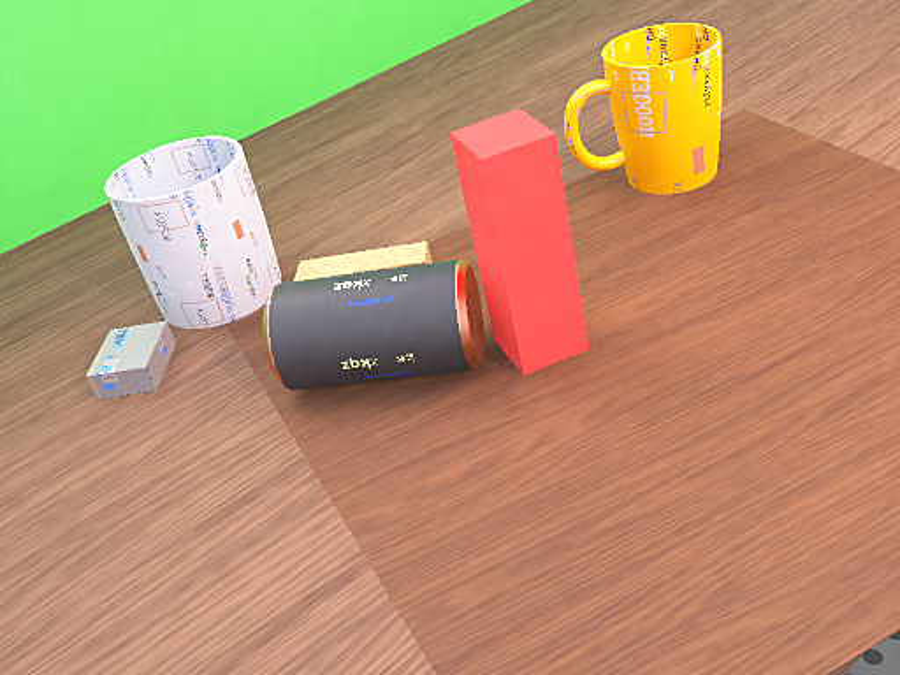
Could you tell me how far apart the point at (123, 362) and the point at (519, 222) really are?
11.3 inches.
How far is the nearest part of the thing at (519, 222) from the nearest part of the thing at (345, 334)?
0.2 inches.
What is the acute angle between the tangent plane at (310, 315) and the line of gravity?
52 deg.
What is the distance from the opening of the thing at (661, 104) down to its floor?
3.8 inches.
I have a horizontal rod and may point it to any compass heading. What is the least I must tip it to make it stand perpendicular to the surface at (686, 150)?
6 deg.
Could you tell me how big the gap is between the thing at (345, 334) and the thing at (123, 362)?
3.8 inches.
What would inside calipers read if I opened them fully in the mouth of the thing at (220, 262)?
3.6 inches.
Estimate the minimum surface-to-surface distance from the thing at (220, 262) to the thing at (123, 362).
0.7 inches.
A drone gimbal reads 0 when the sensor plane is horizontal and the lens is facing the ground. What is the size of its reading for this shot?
56 deg.
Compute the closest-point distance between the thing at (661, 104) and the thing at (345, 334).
6.5 inches.
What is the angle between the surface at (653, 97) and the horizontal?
87 deg.
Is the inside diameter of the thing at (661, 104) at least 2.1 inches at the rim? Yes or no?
Yes.
